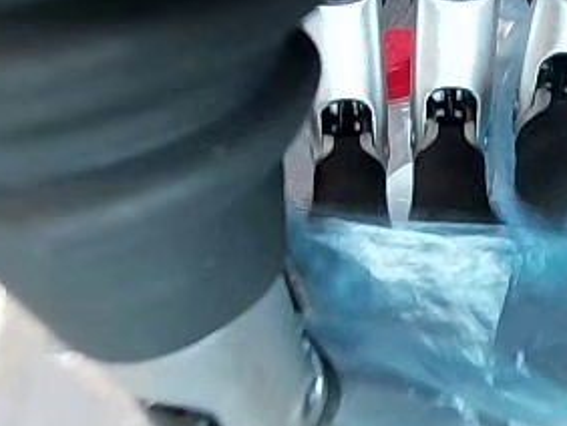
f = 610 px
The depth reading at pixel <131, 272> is 73 mm.
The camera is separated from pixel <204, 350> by 89 mm.
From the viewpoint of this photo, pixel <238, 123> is 63 mm away.
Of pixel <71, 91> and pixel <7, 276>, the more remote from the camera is pixel <7, 276>.
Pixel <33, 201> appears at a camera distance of 65 mm.
